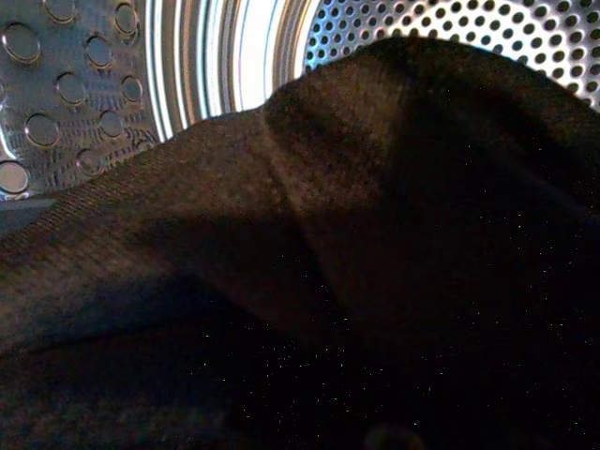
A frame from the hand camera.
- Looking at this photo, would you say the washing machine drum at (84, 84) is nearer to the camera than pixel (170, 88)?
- yes
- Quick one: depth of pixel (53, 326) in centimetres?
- 6.5cm
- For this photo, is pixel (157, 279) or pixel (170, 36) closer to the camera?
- pixel (157, 279)
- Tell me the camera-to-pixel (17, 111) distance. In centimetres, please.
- 24.5cm
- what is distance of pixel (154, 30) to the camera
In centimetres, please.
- 35.0cm
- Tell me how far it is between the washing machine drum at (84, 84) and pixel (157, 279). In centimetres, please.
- 28.7cm
